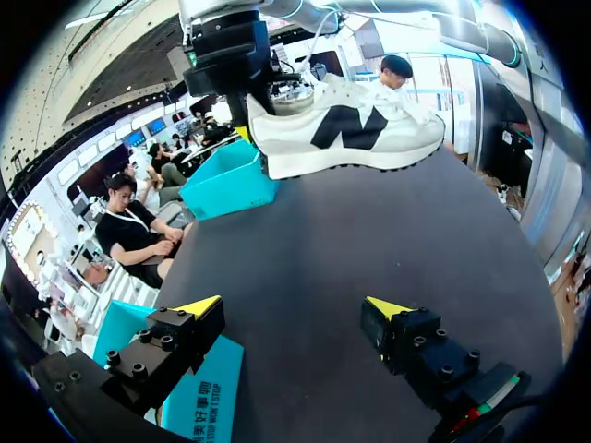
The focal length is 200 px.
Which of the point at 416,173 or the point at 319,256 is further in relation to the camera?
the point at 416,173

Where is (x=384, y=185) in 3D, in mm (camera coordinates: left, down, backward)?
(-246, -111, -481)

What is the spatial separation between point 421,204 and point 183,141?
3.695 m

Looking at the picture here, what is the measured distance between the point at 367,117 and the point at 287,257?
1.007 feet

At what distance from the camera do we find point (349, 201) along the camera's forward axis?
0.477 metres

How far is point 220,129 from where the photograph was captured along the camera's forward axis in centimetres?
205.9

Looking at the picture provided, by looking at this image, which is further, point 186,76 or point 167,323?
point 186,76

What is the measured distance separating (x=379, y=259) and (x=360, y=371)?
20.1 centimetres

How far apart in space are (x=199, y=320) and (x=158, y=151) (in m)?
3.353

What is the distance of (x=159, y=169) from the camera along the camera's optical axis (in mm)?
2491

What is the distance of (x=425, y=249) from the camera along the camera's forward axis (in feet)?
1.008

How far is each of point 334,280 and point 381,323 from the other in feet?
0.871

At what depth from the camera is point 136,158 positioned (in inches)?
162.86

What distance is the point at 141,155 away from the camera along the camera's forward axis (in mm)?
4121

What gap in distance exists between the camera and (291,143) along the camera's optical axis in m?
0.227

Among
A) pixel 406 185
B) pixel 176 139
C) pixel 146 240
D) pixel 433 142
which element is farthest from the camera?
pixel 176 139

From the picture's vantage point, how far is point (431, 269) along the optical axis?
27.6cm

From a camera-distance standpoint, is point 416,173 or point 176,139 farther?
point 176,139

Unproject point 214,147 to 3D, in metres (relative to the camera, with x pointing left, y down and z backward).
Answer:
(0.931, -0.929, -2.038)

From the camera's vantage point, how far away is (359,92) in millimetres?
190

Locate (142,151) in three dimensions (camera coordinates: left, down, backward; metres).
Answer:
(4.423, -2.174, -4.143)

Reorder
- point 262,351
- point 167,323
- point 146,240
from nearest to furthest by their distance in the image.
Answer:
1. point 167,323
2. point 262,351
3. point 146,240

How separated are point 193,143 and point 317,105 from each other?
278.6 cm
